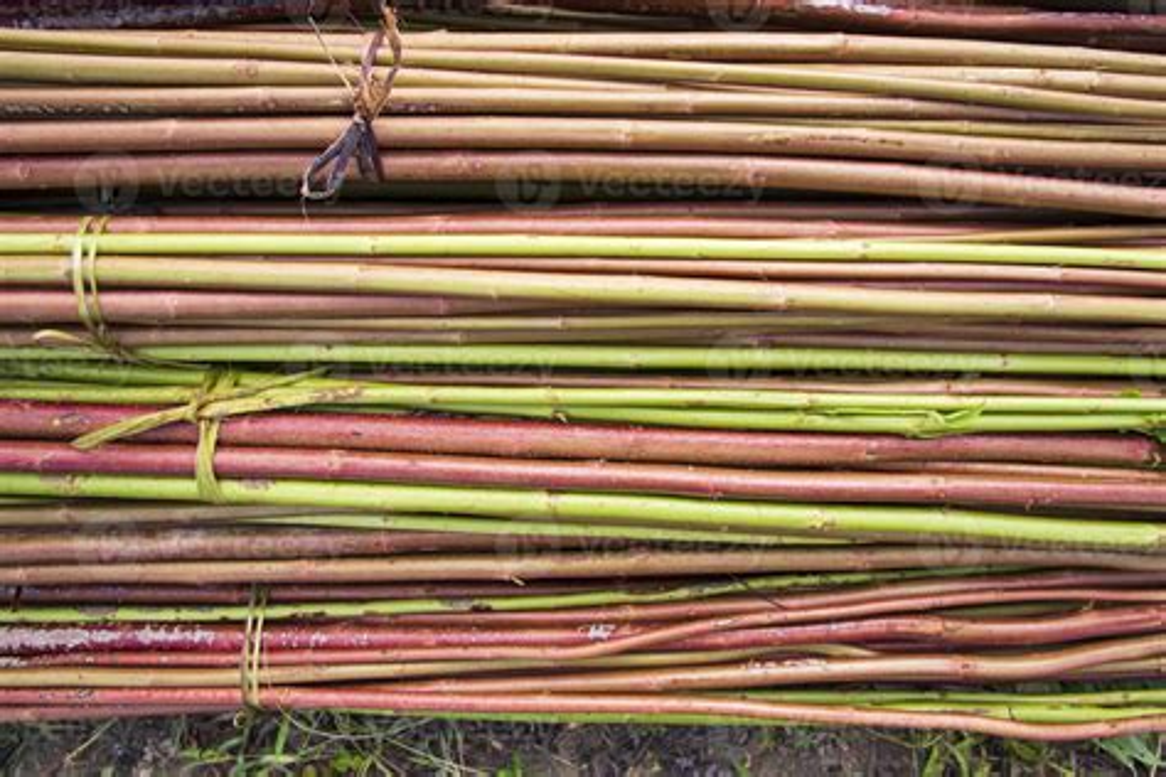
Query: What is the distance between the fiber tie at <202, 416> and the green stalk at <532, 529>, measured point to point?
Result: 0.221 meters
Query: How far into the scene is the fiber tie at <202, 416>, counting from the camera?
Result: 0.849 meters
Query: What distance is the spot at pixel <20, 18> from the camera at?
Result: 0.863 meters
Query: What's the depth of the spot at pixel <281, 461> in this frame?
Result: 0.847 meters
